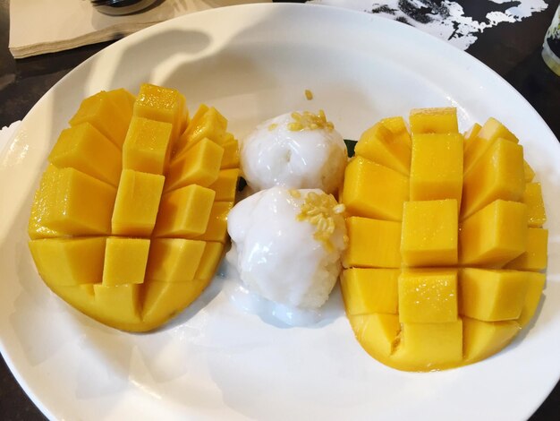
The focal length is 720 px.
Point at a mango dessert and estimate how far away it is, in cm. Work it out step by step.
Pixel: (441, 240)
Edges: (437, 369), (445, 109)
Span in the image = √((445 − 437)² + (369 − 109)²) = 260 px
Real span ≈ 10.9 cm
Distance = focal length × real span / span in the image = 720 × 10.9 / 260 = 30.2 cm
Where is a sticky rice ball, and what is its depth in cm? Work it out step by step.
Pixel: (288, 244)
Edges: (258, 192), (321, 305)
Span in the image = √((321 − 258)² + (305 − 192)²) = 129 px
Real span ≈ 5.5 cm
Distance = focal length × real span / span in the image = 720 × 5.5 / 129 = 30.7 cm
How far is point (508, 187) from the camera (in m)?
0.297
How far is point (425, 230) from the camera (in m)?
0.296
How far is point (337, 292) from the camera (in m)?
0.328
